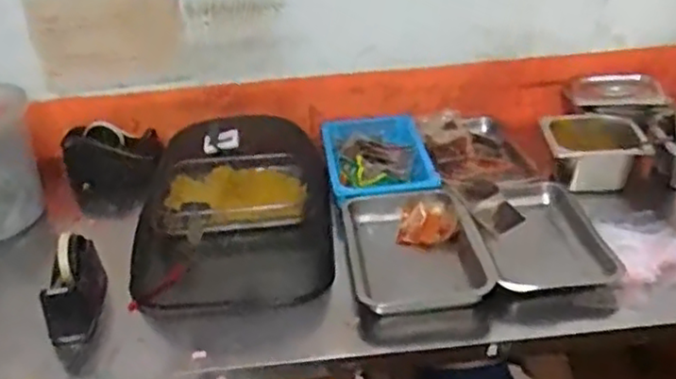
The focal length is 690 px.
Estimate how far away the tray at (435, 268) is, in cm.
115.0
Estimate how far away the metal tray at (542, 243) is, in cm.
115.3
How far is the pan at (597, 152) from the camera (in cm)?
134.2
